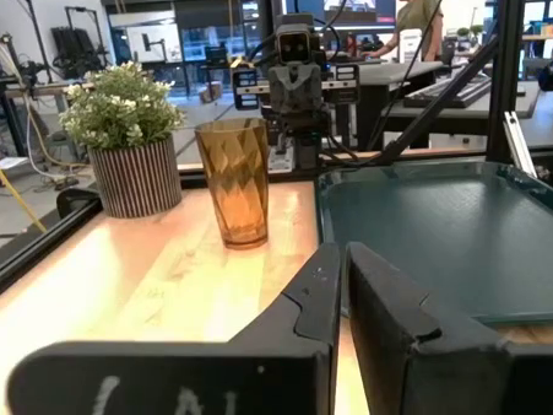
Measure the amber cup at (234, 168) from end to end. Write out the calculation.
Actual size ≈ 16.8 cm
Opposite edges: (230, 119), (241, 249)
Size in the image = sqrt((241 - 230)^2 + (249 - 119)^2) = 130 px
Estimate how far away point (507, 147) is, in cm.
72.1
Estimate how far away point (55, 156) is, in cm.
400.0
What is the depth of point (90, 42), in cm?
466.4
